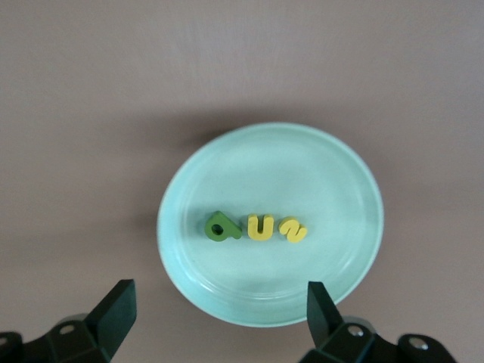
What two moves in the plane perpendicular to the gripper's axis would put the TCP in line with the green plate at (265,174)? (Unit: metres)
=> Right: 0.031 m, up: 0.056 m
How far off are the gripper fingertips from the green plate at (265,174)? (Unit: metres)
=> Around 0.121 m
